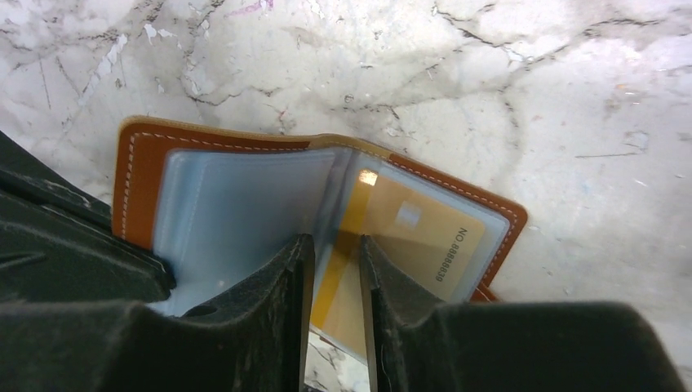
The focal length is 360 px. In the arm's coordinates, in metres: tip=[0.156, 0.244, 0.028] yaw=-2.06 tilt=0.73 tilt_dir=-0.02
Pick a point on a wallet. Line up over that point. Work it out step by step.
Wallet: pixel (222, 191)
Where the gripper would land: (345, 235)
Gap right in the picture ≈ -0.019 m
Gap up in the picture ≈ 0.029 m
Picture right, in the arm's axes = (cos(yaw), sin(yaw)) = (cos(-2.06), sin(-2.06)) = (-0.470, -0.883)
Picture up, in the arm's axes = (-sin(yaw), cos(yaw)) = (0.883, -0.470)
Move = gap right · picture right + gap up · picture up = -0.019 · (-0.470, -0.883) + 0.029 · (0.883, -0.470) = (0.035, 0.003) m
Goal = tip + move = (0.156, 0.244) + (0.035, 0.003) = (0.191, 0.247) m
Distance to move = √(0.035² + 0.003²) = 0.035 m
Lined up before moving (within 0.02 m)? 0.035 ≥ 0.02, so no
